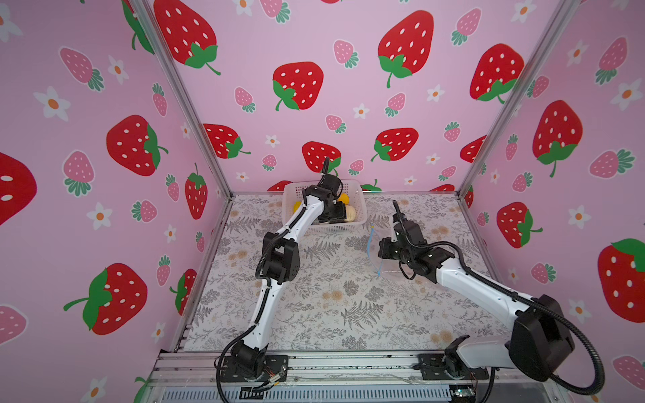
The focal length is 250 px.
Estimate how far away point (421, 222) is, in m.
1.12
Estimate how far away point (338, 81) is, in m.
0.88
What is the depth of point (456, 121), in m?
0.99
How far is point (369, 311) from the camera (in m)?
0.87
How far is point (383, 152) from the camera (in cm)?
109.8
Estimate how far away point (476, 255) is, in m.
1.02
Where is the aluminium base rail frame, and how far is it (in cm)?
(178, 376), 74.4 cm
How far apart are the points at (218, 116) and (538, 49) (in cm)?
113.4
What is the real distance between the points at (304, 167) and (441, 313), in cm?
82.5
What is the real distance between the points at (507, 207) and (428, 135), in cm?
41.8
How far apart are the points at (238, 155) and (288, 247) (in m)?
0.67
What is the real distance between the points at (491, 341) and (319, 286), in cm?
56.0
